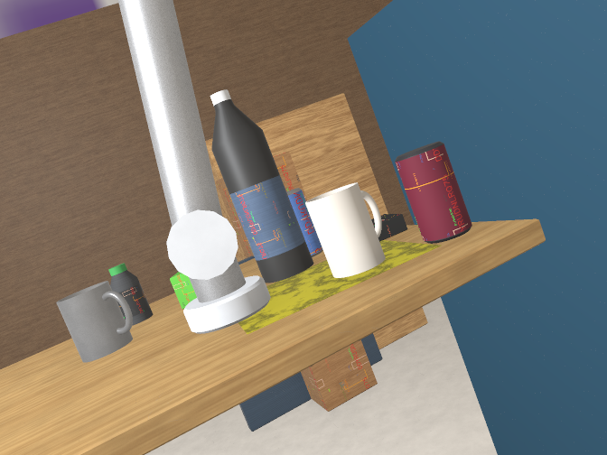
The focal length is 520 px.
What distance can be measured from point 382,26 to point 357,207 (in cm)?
64.1

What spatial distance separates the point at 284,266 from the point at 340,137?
1.630 metres

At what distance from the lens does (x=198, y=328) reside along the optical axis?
0.673m

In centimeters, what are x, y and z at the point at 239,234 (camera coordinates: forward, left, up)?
(218.3, 26.7, -2.8)

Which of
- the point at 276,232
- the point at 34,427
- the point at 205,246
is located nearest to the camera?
the point at 34,427

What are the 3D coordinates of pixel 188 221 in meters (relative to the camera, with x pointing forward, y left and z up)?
(0.653, 0.145, 0.007)

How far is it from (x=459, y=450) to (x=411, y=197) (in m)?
1.111

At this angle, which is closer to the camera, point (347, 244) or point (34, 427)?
point (34, 427)

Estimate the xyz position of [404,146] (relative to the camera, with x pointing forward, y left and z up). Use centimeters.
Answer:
(125.7, -24.1, 19.4)

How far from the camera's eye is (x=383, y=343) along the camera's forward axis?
2.423 metres

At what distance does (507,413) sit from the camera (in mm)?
1307

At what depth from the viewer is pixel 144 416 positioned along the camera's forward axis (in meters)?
0.464

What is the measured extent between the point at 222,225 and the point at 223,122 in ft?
0.719

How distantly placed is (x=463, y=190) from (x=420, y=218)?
0.484 m

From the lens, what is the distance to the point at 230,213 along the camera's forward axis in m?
2.184

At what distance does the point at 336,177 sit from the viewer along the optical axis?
2.358 meters

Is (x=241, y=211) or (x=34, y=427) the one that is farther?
(x=241, y=211)

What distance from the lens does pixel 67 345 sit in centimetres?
98.2

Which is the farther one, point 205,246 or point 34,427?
point 205,246

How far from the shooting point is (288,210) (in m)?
0.830

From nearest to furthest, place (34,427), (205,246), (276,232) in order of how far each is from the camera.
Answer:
(34,427) < (205,246) < (276,232)

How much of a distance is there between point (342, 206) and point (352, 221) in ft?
0.078

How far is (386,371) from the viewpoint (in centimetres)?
217.6
